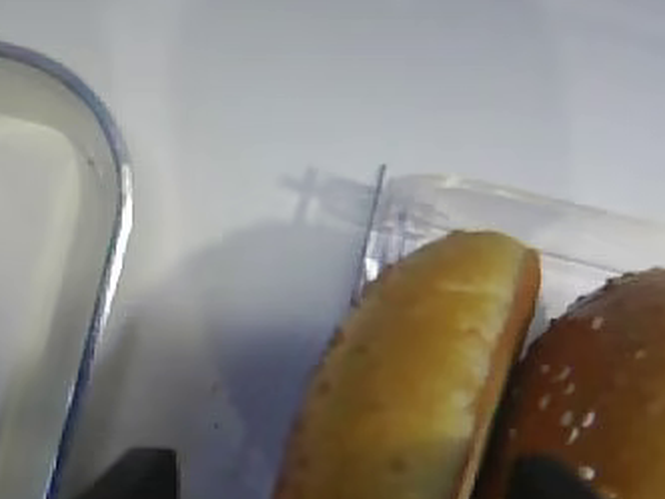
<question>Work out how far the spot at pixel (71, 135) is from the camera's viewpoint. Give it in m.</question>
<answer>about 0.230m</answer>
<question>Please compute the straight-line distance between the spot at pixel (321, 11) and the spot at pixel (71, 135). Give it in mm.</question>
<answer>about 66mm</answer>
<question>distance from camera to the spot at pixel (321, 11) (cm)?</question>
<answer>about 23.6cm</answer>
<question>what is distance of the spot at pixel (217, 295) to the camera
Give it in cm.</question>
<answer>about 23.0cm</answer>
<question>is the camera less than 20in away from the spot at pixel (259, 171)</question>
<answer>yep</answer>
